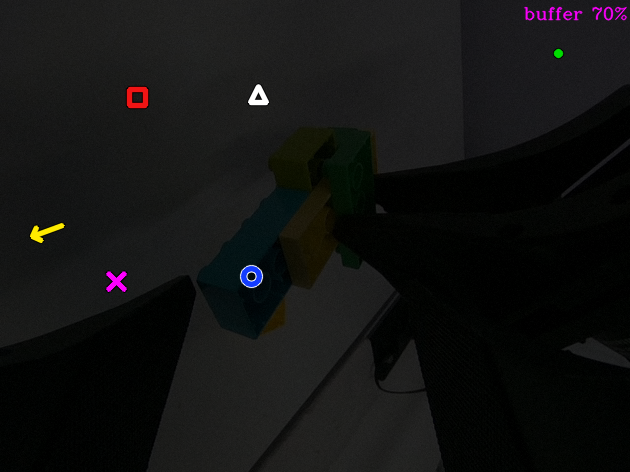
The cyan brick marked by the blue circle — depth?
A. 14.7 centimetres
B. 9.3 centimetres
A.
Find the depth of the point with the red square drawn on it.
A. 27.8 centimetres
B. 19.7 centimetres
B.
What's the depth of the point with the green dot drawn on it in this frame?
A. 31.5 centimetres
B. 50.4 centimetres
B.
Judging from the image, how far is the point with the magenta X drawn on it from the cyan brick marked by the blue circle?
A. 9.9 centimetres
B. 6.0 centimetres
A.
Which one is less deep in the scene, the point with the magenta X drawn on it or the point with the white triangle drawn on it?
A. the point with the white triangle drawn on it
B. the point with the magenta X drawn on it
B.
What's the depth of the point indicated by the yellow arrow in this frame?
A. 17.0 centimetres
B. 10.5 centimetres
A.
